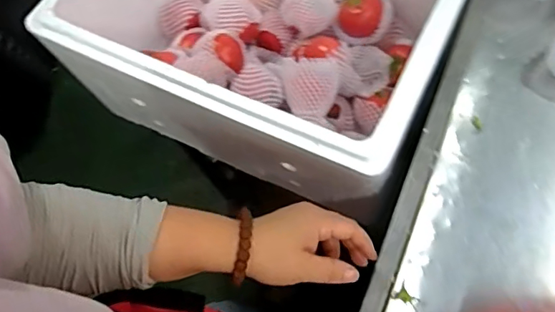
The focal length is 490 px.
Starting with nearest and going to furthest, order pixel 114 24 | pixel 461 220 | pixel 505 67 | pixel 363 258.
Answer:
pixel 363 258 → pixel 461 220 → pixel 505 67 → pixel 114 24

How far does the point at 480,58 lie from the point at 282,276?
1.208ft

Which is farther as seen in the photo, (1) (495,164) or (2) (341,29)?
(2) (341,29)

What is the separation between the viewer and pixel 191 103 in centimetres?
60.0

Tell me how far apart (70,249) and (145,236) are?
0.052m

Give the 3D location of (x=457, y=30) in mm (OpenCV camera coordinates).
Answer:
(226, -157, 592)

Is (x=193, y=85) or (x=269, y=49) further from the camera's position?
(x=269, y=49)

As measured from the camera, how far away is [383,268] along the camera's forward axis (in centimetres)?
49.4

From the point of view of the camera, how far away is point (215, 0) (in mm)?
827

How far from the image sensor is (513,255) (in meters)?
0.503

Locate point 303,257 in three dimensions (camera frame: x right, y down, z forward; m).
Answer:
(0.023, 0.089, 0.432)

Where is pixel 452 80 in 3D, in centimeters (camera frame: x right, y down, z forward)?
(21.3, -9.1, 57.5)

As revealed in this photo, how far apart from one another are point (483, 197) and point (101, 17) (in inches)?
22.64

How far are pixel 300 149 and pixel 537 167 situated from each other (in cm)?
27.2

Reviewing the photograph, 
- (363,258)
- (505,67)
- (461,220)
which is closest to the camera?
(363,258)

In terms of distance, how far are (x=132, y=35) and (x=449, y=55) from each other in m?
0.478

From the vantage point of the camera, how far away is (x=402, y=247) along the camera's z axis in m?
0.517

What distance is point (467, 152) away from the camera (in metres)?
0.551

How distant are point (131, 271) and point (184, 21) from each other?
56.2 cm

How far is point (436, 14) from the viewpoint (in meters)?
0.581

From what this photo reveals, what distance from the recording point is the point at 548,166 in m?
0.530

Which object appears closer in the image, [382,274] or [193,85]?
[382,274]

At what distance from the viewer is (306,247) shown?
433 mm
